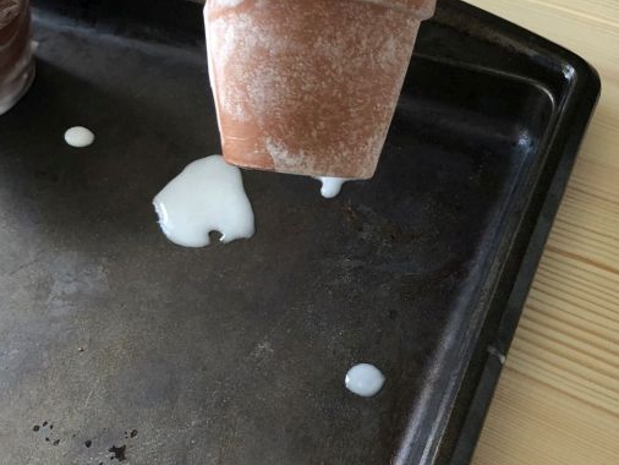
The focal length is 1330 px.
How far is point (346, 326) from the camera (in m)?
0.38
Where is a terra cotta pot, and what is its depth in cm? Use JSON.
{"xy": [310, 34], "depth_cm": 32.0}
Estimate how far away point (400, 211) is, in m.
0.40
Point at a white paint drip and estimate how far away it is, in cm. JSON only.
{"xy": [204, 204], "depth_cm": 40.9}
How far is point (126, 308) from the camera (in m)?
0.39
